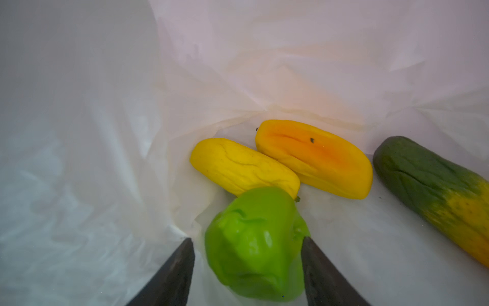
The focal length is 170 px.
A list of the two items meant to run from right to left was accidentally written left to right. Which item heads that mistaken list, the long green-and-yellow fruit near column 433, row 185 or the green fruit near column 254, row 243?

the green fruit

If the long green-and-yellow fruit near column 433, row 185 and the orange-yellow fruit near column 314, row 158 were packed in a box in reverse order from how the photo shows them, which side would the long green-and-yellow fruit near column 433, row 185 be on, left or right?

left

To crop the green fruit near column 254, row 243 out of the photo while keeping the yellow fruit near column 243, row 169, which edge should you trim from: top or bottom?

bottom

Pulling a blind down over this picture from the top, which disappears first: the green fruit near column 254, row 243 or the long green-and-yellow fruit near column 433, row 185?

the long green-and-yellow fruit

